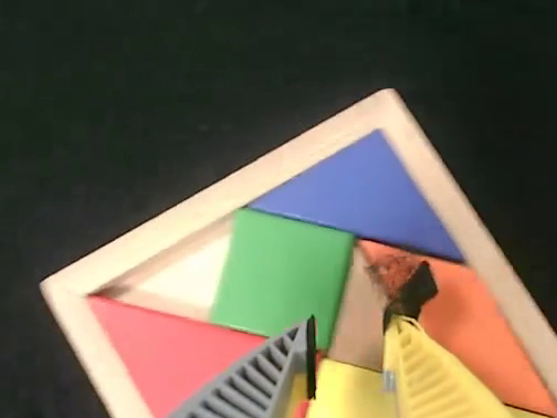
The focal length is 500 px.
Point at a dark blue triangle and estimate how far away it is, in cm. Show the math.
Location: (360, 200)
Opposite edges: (355, 235), (383, 133)
Size in pixels = sqrt((383 - 355)^2 + (235 - 133)^2) = 106 px
Actual size ≈ 3.4 cm
Distance from the camera = focal length * actual size / size in pixels = 500 * 3.4 / 106 = 16.0 cm
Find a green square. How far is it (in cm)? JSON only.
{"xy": [281, 274], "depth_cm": 14.8}
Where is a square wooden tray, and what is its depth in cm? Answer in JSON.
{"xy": [483, 260], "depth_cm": 15.3}
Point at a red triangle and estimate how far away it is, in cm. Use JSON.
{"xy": [166, 348], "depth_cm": 14.3}
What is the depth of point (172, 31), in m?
0.163
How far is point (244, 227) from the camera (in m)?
0.150
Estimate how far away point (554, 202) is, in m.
0.159
